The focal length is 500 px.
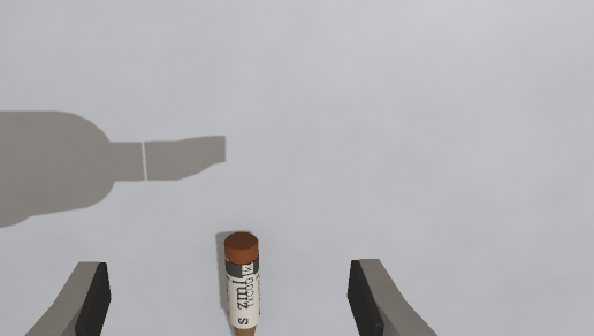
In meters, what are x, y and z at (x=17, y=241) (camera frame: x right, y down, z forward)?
(-0.150, 0.040, 0.250)

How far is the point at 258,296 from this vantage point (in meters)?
0.268

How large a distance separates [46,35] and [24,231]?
108 millimetres

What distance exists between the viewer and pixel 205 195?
25.0 cm

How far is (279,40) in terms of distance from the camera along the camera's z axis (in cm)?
21.8

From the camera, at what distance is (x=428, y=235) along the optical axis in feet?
0.909

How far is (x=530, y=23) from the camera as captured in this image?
22.9 cm

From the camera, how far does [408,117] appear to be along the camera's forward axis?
0.243m

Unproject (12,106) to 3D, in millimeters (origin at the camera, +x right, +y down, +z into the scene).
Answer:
(-134, -29, 216)

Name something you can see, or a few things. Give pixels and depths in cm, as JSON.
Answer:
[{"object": "marker", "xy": [243, 287], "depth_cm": 25.8}]

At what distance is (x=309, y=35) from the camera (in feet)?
0.718

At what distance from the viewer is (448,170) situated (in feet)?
0.852
